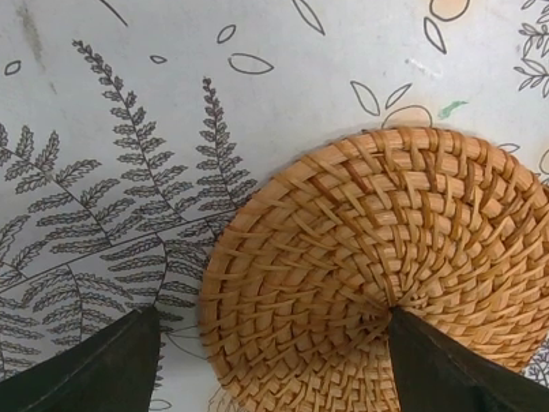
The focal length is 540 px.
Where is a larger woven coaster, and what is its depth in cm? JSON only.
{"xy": [428, 221], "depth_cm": 13.8}
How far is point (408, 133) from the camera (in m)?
0.13
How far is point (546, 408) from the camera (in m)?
0.08
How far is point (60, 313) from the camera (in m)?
0.15
